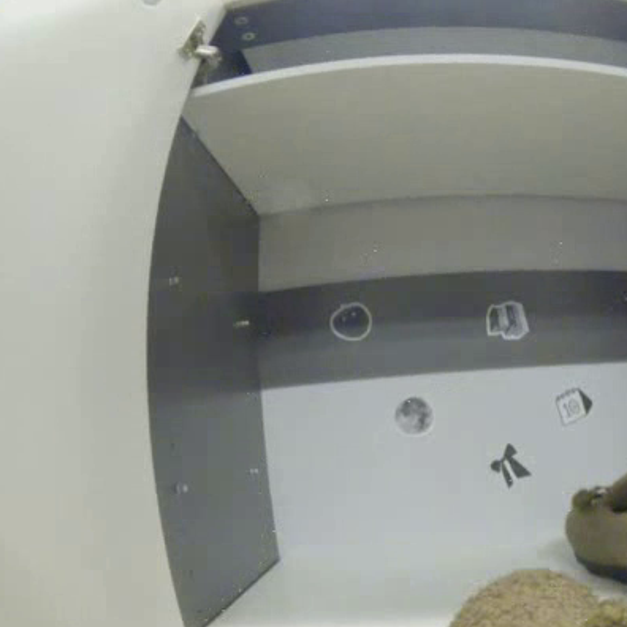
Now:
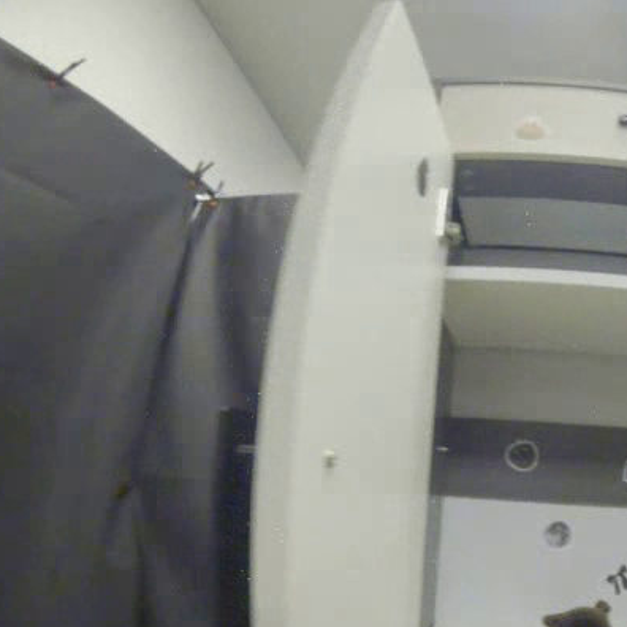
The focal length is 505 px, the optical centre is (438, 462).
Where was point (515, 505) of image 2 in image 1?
[352, 385]
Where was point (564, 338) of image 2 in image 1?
[378, 170]
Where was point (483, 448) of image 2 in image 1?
[301, 321]
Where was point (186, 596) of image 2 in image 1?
hidden
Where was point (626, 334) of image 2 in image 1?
[453, 150]
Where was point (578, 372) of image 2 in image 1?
[408, 217]
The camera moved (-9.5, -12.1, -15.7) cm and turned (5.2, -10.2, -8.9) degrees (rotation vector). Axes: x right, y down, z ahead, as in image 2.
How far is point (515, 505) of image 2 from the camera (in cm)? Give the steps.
In image 1: (352, 385)
Lens distortion: too large to triangulate
Depth by eye ≈ 71.0 cm
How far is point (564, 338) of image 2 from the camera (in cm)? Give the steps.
In image 1: (378, 170)
Lens distortion: too large to triangulate
Depth by eye ≈ 63.8 cm
